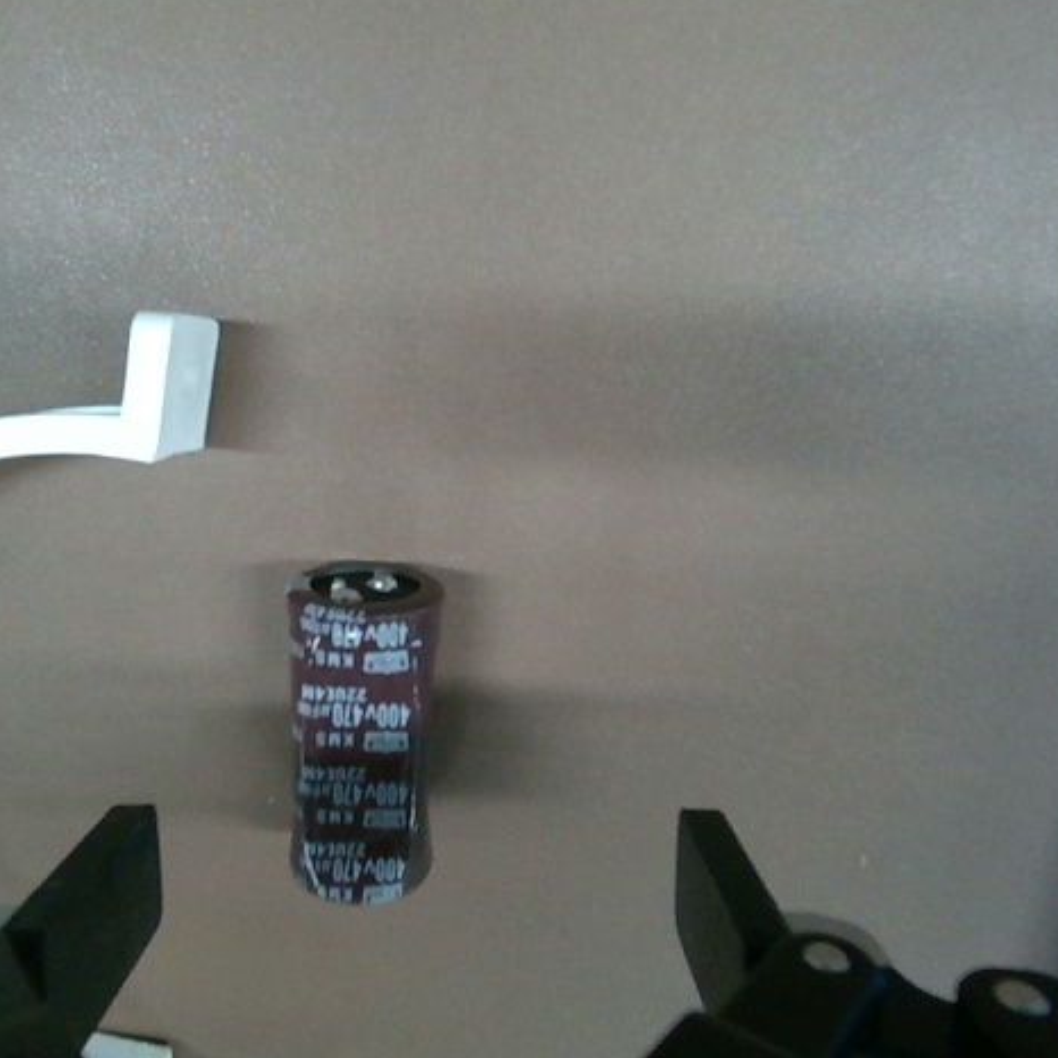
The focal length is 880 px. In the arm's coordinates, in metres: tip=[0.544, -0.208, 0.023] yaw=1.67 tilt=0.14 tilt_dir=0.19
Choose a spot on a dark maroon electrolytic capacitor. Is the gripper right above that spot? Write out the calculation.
Dark maroon electrolytic capacitor: pixel (357, 732)
Spot straight below the gripper: (418, 842)
Gap right in the image: about -0.010 m
Gap up in the image: about 0.024 m
Image right, in the arm's axes = (cos(yaw), sin(yaw)) = (cos(1.67), sin(1.67)) = (-0.099, 0.995)
Image up, in the arm's axes = (-sin(yaw), cos(yaw)) = (-0.995, -0.099)
Move = gap right * image right + gap up * image up = -0.010 * (-0.099, 0.995) + 0.024 * (-0.995, -0.099) = (-0.023, -0.012) m
New position = tip + move = (0.544, -0.208) + (-0.023, -0.012) = (0.521, -0.220) m
Length of the move = sqrt((-0.023)^2 + (-0.012)^2) = 0.026 m
Lined up (within 0.02 m)? 0.026 >= 0.02, so no
